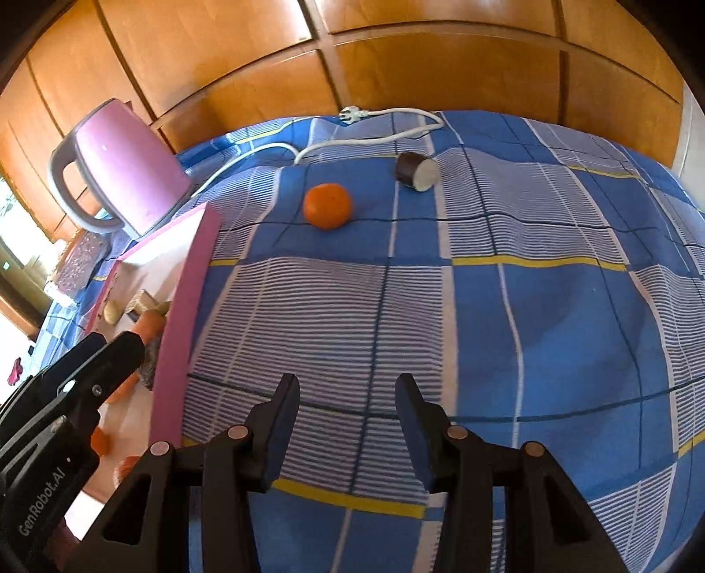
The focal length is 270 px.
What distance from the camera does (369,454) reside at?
0.390ft

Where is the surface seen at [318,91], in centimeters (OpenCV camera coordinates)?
(-4.6, -35.1, 33.8)

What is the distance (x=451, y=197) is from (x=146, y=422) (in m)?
0.315

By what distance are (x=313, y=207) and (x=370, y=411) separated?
15.8 cm

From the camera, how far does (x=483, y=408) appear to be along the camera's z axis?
0.117 metres

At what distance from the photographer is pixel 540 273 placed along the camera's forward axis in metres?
0.151

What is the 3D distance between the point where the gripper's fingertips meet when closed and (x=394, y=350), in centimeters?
3.5

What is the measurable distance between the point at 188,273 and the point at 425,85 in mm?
417

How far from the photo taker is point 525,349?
0.419 feet

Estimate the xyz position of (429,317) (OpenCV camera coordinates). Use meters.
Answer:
(0.049, 0.006, 0.156)

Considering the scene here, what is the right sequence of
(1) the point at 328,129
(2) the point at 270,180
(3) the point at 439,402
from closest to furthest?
(3) the point at 439,402, (2) the point at 270,180, (1) the point at 328,129

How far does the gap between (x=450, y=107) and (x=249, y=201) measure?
34.4 cm

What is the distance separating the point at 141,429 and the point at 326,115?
0.492 meters

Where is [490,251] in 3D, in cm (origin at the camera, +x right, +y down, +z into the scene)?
(10.3, -4.0, 17.2)

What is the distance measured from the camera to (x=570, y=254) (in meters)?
0.151

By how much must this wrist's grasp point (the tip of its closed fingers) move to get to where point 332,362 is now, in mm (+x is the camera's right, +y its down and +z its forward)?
(-9, -5, 24)

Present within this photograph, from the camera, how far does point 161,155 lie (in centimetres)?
29.4

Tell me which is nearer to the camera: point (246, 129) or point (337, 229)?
point (337, 229)

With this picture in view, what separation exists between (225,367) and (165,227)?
0.216 metres

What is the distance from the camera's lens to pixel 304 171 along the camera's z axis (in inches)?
10.47

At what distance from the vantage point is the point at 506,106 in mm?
290

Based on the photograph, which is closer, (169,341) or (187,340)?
(169,341)

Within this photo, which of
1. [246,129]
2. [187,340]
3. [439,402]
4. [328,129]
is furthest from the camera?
[246,129]

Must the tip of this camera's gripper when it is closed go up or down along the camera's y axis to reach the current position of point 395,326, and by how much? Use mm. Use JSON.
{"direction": "up", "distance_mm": 25}

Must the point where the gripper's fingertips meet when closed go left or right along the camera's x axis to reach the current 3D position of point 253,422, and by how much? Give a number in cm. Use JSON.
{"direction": "left", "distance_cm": 3.2}

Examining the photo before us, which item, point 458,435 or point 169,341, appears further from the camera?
point 169,341

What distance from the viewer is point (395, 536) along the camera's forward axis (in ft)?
0.301
